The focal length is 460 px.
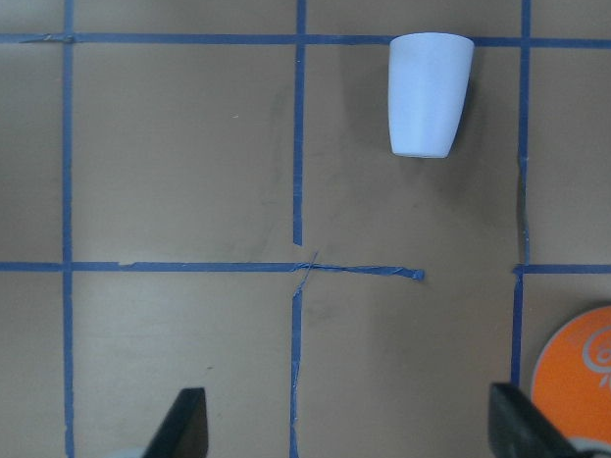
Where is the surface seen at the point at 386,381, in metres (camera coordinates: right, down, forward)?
(0.088, 0.165, 0.493)

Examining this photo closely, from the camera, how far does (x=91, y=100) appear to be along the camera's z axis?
19.00 inches

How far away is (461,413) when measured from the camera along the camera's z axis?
1.616 feet

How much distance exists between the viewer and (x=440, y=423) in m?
0.493

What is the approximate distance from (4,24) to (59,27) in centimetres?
5.9

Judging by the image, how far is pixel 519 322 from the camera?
489 mm

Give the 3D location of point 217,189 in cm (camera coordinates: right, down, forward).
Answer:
(-9.4, -4.2, 48.6)

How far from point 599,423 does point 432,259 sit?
22.4 cm

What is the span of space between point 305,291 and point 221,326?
9.8cm

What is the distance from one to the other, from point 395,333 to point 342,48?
0.309m

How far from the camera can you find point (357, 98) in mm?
482

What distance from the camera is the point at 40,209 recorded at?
488 millimetres

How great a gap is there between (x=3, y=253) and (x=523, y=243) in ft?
1.829

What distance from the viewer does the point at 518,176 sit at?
0.484 m

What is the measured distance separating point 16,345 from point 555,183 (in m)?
0.606

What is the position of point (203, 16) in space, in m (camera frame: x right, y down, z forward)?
(-0.107, -0.223, 0.478)

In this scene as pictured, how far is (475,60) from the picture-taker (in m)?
0.480

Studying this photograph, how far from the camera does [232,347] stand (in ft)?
1.616
